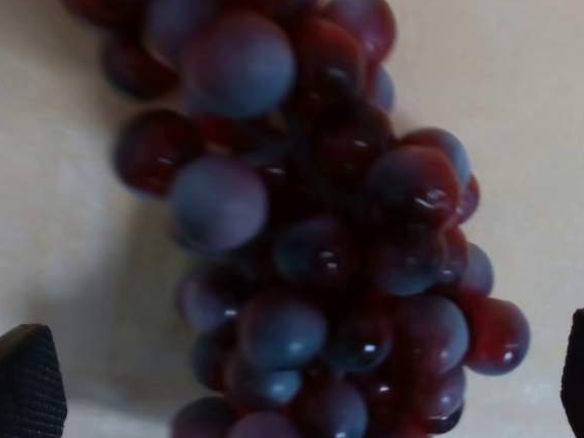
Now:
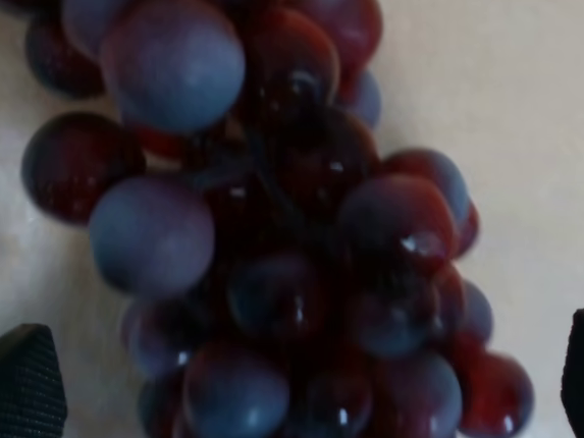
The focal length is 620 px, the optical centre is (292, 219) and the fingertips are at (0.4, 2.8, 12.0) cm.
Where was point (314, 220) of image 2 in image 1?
[342, 190]
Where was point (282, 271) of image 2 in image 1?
[319, 229]
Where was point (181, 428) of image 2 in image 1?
[235, 365]
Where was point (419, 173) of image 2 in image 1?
[429, 145]
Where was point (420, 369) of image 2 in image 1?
[432, 308]
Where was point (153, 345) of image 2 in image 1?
[207, 303]
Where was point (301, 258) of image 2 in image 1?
[333, 219]
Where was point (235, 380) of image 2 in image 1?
[282, 317]
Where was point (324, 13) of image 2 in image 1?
[351, 23]
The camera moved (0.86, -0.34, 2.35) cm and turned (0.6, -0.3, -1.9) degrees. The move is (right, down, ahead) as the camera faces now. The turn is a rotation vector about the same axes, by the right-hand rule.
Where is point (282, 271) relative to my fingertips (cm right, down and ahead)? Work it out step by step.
Same point in image 1: (319, 229)
Lens distortion: small
With the camera's turn undone = (319, 229) rotated by (-0.6, 0.3, 1.9) degrees = (322, 236)
Parallax in x = 322 - 282 = 40 px
Pixels from centre = 322 - 292 = 30 px
Depth = (focal length · move right - pixels from centre · move ahead) / parallax = (620 · 0.86 - 30 · 2.35) / 40 = (533.2 - 70.5) / 40 = 462.7 / 40 = 11.6 cm
Right of the camera = (x - centre x) · depth / focal length = (282 - 292) · 11.6 / 620 = -0.2 cm
Down from the camera = (y - centre y) · depth / focal length = (271 - 219) · 11.6 / 620 = 1.0 cm
Offset = (right, down, depth) - fingertips = (-0.2, 1.0, 11.6) - (0.4, 2.8, 12.0) = (-0.6, -1.8, -0.4) cm
Is that point where the fingertips would close? no
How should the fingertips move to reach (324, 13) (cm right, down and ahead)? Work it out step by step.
Same point in image 1: (351, 23)
Lens distortion: small
With the camera's turn undone = (351, 23) rotated by (-0.6, 0.3, 1.9) degrees = (360, 32)
Parallax in x = 360 - 324 = 36 px
Pixels from centre = 360 - 292 = 68 px
Depth = (focal length · move right - pixels from centre · move ahead) / parallax = (620 · 0.86 - 68 · 2.35) / 36 = (533.2 - 159.8) / 36 = 373.4 / 36 = 10.4 cm
Right of the camera = (x - centre x) · depth / focal length = (324 - 292) · 10.4 / 620 = 0.5 cm
Down from the camera = (y - centre y) · depth / focal length = (13 - 219) · 10.4 / 620 = -3.5 cm
Offset = (right, down, depth) - fingertips = (0.5, -3.5, 10.4) - (0.4, 2.8, 12.0) = (0.1, -6.3, -1.6) cm
Is that point where the fingertips would close? no
